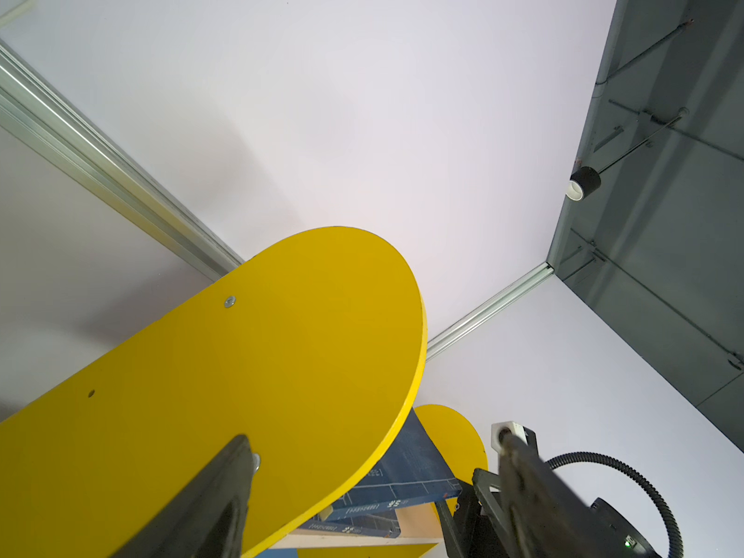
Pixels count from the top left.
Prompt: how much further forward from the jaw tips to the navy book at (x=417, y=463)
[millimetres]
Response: 131 mm

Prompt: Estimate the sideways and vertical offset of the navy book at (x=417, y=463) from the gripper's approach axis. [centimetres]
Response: Right by 4 cm, down by 20 cm

